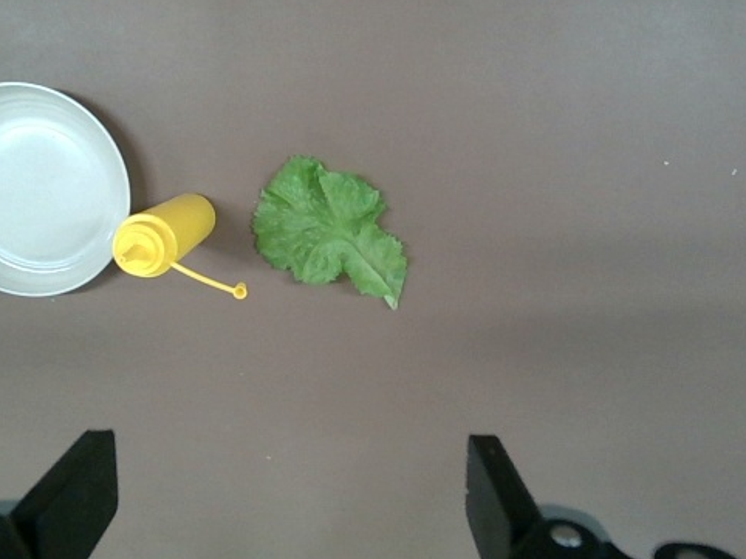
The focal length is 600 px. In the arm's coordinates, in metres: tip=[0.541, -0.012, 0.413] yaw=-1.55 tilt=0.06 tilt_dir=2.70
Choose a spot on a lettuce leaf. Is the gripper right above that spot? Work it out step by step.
Lettuce leaf: at (318, 231)
Going straight down, the gripper lands at: (332, 222)
Offset right in the picture: about -0.013 m
Offset up in the picture: about -0.009 m
Picture right, in the arm's axes = (cos(yaw), sin(yaw)) = (cos(-1.55), sin(-1.55)) = (0.021, -1.000)
Picture up, in the arm's axes = (-sin(yaw), cos(yaw)) = (1.000, 0.021)
Move = offset right * picture right + offset up * picture up = -0.013 * (0.021, -1.000) + (-0.009) * (1.000, 0.021) = (-0.009, 0.013) m
New position = tip + move = (0.541, -0.012) + (-0.009, 0.013) = (0.532, 0.001) m
Distance to move = sqrt((-0.009)^2 + 0.013^2) = 0.016 m
Lined up (within 0.02 m)? 0.016 < 0.02, so yes
